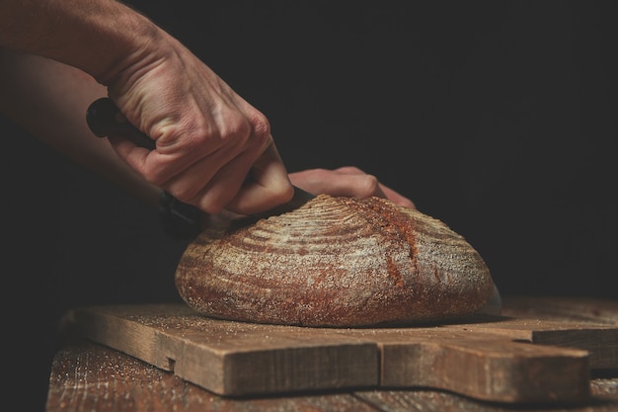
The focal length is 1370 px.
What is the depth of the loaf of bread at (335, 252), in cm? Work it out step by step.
Opposite edges: (175, 270), (489, 270)
Physical span ≈ 21.1 cm
Span in pixels = 489 - 175 = 314 px
Distance = focal length · physical span / span in pixels = 1370 · 21.1 / 314 = 92.1 cm
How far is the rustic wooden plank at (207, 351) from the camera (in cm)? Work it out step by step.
Opposite edges: (73, 324), (378, 382)
Physical span ≈ 17.5 cm
Span in pixels = √((378 - 73)² + (382 - 324)²) = 310 px
Distance = focal length · physical span / span in pixels = 1370 · 17.5 / 310 = 77.3 cm
